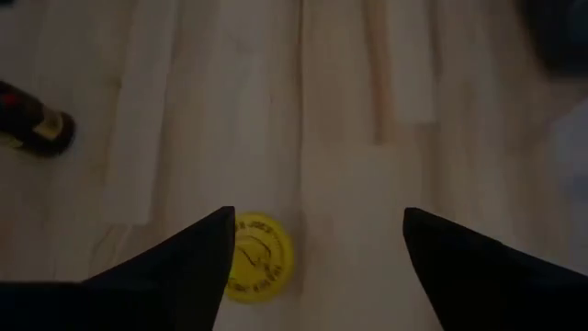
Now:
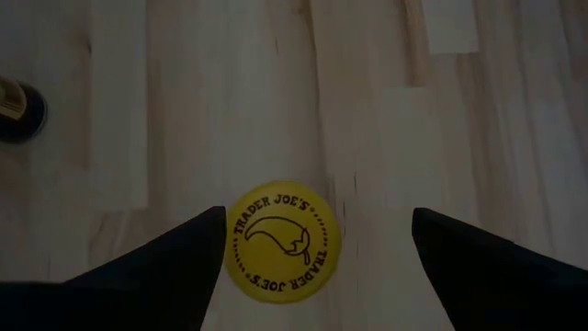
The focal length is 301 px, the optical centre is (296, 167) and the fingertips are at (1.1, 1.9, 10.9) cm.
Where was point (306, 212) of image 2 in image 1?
[270, 236]
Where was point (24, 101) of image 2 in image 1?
[60, 126]
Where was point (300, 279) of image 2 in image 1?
[261, 285]
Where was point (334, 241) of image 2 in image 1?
[290, 259]
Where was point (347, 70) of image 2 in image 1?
[327, 126]
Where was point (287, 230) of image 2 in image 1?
[254, 247]
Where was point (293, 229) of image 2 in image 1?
[259, 247]
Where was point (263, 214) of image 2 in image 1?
[239, 234]
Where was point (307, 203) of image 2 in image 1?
[271, 229]
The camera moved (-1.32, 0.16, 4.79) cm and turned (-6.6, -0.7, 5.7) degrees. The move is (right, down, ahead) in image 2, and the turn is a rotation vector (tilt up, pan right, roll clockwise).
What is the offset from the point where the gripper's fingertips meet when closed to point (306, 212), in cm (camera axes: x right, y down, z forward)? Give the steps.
Same point in image 1: (270, 236)
Lens distortion: small
With the camera's turn undone = (270, 236) rotated by (6.6, 0.7, -5.7) degrees = (279, 202)
Disparity in x = 279 - 306 = -27 px
Pixels from centre = 279 - 296 = -17 px
Depth = (focal length × move right - pixels from centre × move ahead) / disparity = (301 × (-1.32) - (-17) × 4.79) / (-27) = (-397.32 - (-81.43)) / (-27) = -315.89 / (-27) = 11.7 cm
Right of the camera = (x - centre x) × depth / focal length = (306 - 296) × 11.7 / 301 = 0.4 cm
Down from the camera = (y - centre y) × depth / focal length = (212 - 167) × 11.7 / 301 = 1.7 cm
From the fingertips = (right, down, depth) - fingertips = (0.4, 1.7, 11.7) - (1.1, 1.9, 10.9) = (-0.7, -0.2, 0.8) cm
If I closed now, would that point be between the fingertips? maybe
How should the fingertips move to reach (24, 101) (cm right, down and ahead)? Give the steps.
Same point in image 1: (60, 126)
Lens distortion: small
With the camera's turn undone = (60, 126) rotated by (6.6, 0.7, -5.7) degrees = (57, 115)
Disparity in x = 57 - 24 = 33 px
Pixels from centre = 57 - 296 = -239 px
Depth = (focal length × move right - pixels from centre × move ahead) / disparity = (301 × (-1.32) - (-239) × 4.79) / 33 = (-397.32 - (-1144.81)) / 33 = 747.49 / 33 = 22.7 cm
Right of the camera ≈ -20.9 cm
Down from the camera ≈ -5.0 cm
From the fingertips = (right, down, depth) - fingertips = (-20.9, -5.0, 22.7) - (1.1, 1.9, 10.9) = (-22.0, -6.9, 11.8) cm
If I closed now, would that point be between the fingertips? no
